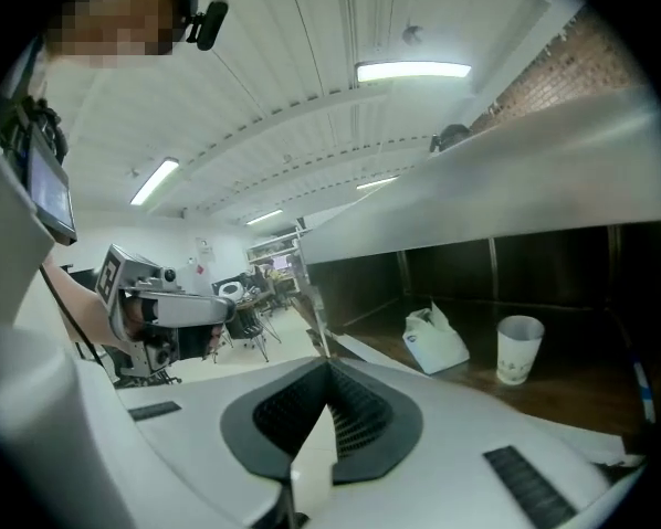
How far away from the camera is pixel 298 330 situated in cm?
232.0

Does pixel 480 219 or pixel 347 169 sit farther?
pixel 347 169

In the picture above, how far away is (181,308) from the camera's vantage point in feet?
0.390

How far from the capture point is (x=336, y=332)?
0.493 metres

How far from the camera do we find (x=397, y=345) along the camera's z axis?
34.7 centimetres

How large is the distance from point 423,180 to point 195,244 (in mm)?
4162

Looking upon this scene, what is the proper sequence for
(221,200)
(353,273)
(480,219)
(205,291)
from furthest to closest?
1. (221,200)
2. (205,291)
3. (353,273)
4. (480,219)

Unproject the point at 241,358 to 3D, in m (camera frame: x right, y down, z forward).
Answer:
(-1.136, 1.191, 1.798)

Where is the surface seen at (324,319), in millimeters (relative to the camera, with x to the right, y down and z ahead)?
(-19, 173, 505)

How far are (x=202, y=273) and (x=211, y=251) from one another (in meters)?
0.820

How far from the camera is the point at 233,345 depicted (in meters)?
2.226

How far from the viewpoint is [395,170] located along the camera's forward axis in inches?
147.19

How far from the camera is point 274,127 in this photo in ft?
5.279

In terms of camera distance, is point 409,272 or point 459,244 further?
point 409,272

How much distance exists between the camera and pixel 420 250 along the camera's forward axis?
59.3cm

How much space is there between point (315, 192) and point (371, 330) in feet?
13.349

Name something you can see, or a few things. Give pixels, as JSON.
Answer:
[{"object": "white panelled ceiling", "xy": [307, 56]}]

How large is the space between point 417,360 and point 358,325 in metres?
0.251
